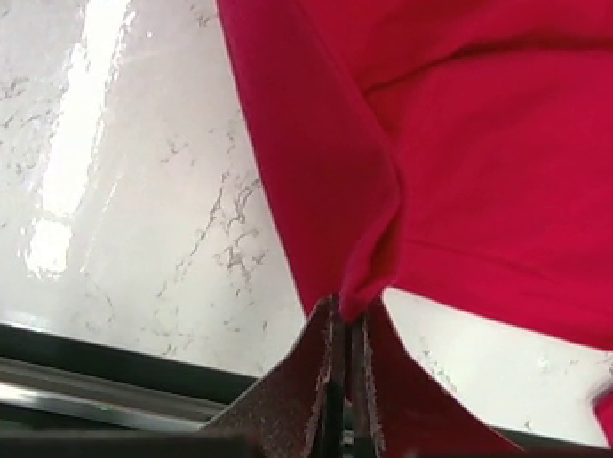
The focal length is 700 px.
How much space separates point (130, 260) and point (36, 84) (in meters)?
0.08

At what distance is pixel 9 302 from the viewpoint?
309 mm

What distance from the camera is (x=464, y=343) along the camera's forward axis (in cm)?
34.4

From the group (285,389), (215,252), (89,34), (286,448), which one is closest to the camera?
(286,448)

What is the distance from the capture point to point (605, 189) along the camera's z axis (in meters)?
0.32

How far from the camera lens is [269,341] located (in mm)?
330

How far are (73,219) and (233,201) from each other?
6.7 centimetres

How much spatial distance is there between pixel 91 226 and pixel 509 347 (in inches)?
8.20

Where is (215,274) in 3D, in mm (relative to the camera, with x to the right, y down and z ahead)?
(-40, 20, 315)

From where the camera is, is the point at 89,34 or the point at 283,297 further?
the point at 283,297

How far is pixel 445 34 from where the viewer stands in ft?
0.92

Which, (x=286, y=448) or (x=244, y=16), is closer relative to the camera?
(x=286, y=448)

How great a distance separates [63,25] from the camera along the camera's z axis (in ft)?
0.89

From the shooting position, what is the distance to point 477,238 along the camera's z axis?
0.32m

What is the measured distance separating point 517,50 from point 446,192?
0.07 m

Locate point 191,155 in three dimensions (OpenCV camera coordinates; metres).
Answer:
(-0.048, -0.031, 0.295)

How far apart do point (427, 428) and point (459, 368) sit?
0.927ft

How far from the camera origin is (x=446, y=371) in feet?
1.14

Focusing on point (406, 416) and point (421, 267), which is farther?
point (421, 267)

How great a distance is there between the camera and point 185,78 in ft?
0.93

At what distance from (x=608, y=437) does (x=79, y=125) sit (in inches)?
12.33

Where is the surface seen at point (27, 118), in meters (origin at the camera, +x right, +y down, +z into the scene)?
(-0.110, -0.044, 0.282)

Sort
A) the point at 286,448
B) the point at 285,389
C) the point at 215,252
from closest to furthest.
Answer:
the point at 286,448, the point at 285,389, the point at 215,252
